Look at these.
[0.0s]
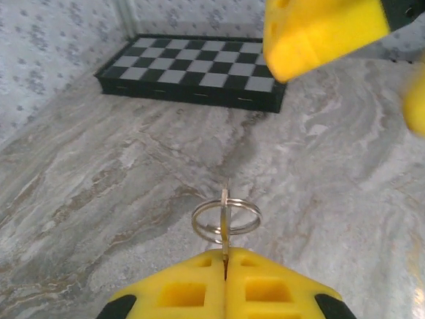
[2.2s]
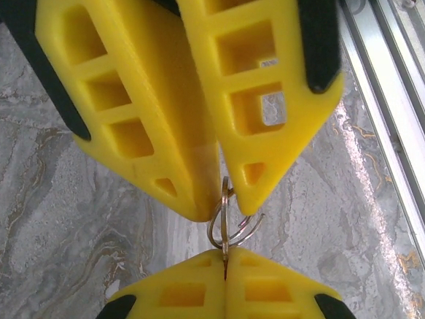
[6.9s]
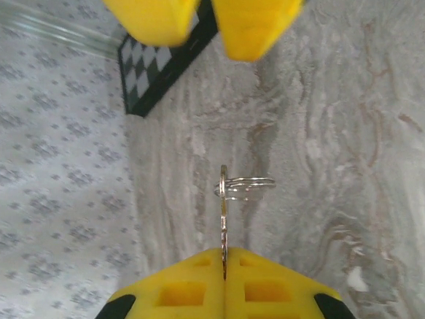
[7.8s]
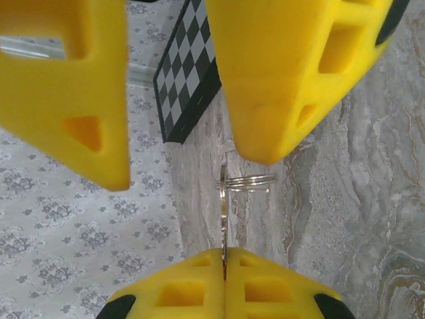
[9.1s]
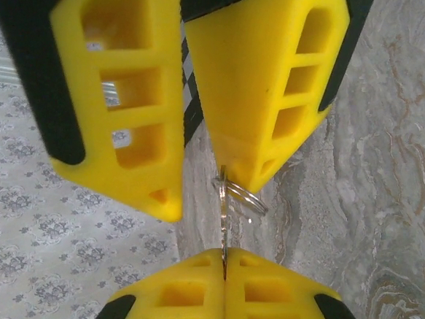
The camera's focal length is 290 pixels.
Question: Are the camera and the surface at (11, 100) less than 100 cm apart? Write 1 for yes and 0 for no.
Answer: 1

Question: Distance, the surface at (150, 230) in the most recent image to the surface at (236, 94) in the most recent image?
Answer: 59.9 cm

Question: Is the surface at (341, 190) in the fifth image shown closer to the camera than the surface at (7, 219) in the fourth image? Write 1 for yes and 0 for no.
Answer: 1

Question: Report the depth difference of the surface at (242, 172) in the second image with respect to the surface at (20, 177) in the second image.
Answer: -28.0 cm

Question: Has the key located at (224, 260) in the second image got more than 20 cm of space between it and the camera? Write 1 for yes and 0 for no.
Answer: 0

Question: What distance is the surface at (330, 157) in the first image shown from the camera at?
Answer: 39.8 cm

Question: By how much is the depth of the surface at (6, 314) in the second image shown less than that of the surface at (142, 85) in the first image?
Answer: 21.3 cm

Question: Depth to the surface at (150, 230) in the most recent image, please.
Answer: 63.6 cm

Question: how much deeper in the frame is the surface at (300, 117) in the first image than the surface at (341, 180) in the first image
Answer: 9.3 cm

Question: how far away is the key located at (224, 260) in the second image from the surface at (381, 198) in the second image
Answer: 23.7 cm

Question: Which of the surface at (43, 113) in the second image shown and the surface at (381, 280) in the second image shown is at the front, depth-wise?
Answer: The surface at (381, 280) in the second image shown

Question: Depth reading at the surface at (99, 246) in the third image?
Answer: 56.9 cm

